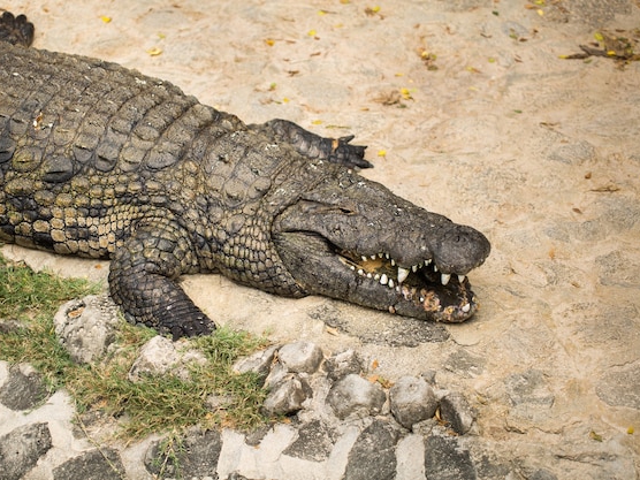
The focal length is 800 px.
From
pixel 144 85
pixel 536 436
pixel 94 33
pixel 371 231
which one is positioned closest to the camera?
pixel 536 436

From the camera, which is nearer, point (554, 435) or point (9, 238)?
point (554, 435)

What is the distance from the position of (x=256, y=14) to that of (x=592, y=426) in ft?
18.2

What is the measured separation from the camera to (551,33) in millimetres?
8200

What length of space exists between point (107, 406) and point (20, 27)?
15.4 feet

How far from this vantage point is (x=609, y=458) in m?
4.01

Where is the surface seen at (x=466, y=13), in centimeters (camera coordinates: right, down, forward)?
(153, -237, 841)

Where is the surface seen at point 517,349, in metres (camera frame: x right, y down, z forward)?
(1.16, 0.64, 4.73)

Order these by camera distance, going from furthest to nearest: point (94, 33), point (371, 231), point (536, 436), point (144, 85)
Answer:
point (94, 33) > point (144, 85) > point (371, 231) > point (536, 436)

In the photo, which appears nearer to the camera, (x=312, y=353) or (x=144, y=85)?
(x=312, y=353)

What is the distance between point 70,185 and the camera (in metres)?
5.45

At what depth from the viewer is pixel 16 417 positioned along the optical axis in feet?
14.6

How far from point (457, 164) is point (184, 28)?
10.6 ft

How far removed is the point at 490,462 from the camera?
405cm

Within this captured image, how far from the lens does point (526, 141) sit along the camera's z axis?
22.1 ft

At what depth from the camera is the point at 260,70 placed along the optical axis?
7.48 meters

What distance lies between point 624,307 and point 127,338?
3.08m

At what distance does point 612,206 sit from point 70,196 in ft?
12.8

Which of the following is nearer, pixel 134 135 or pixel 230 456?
pixel 230 456

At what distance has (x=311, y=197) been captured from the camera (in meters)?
5.25

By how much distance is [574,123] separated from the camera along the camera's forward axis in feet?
22.8

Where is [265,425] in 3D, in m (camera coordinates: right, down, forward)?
(-0.30, 1.00, 4.36)

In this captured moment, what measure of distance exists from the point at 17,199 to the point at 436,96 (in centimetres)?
377
